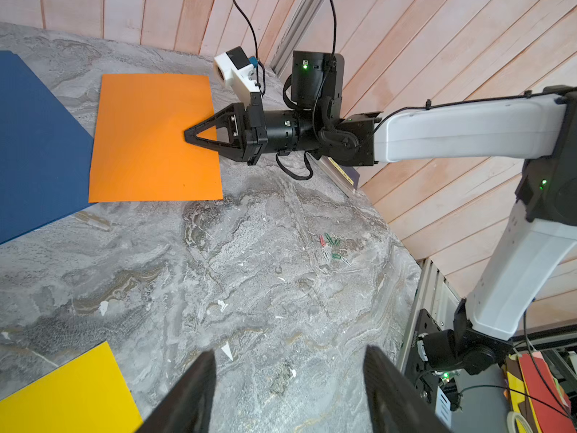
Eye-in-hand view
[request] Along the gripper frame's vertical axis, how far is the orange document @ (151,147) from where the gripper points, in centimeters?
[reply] 2.2 centimetres up
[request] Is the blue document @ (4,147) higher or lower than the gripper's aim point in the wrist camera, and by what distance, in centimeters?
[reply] 3.7 centimetres up
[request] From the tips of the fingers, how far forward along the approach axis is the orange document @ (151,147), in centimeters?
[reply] ~26.6 centimetres
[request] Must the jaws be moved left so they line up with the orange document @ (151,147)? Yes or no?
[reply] Yes
